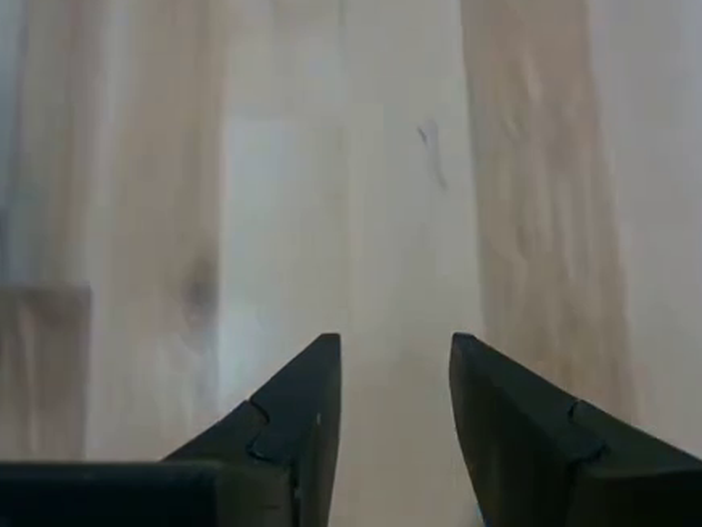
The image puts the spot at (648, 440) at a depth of 0.063 m.
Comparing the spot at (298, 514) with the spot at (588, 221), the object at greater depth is the spot at (588, 221).
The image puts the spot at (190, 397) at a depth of 0.168 m.
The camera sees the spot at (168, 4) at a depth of 0.195 m.
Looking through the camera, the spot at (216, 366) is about 0.170 m away.
